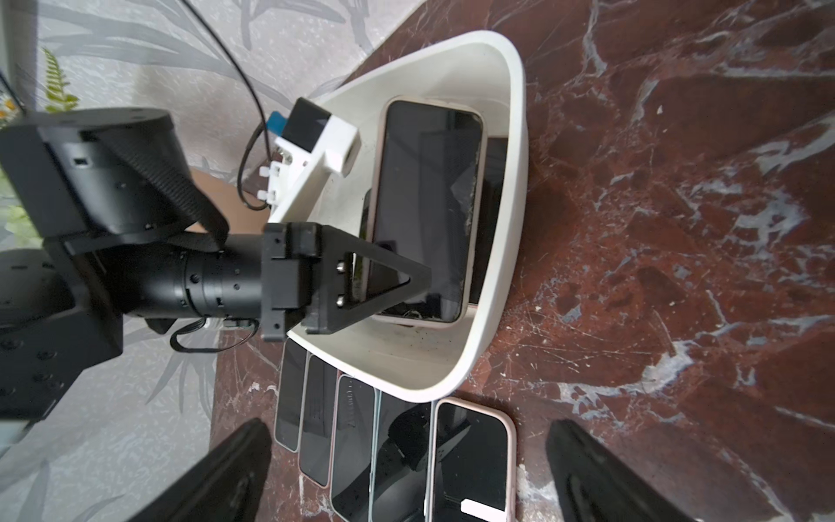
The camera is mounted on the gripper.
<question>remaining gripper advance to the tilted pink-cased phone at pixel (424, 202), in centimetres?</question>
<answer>18.6 centimetres.</answer>
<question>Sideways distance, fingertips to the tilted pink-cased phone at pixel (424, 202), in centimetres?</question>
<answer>1.2 centimetres right.</answer>
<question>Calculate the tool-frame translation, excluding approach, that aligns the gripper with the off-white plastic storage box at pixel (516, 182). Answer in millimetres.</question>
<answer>69 millimetres right, 46 millimetres up.</answer>
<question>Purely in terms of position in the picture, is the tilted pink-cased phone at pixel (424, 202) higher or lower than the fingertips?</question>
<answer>Higher.</answer>
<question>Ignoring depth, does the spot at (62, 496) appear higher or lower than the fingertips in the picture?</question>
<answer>Lower.</answer>
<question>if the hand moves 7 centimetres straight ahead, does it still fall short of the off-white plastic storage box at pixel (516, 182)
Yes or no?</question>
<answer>Yes.</answer>
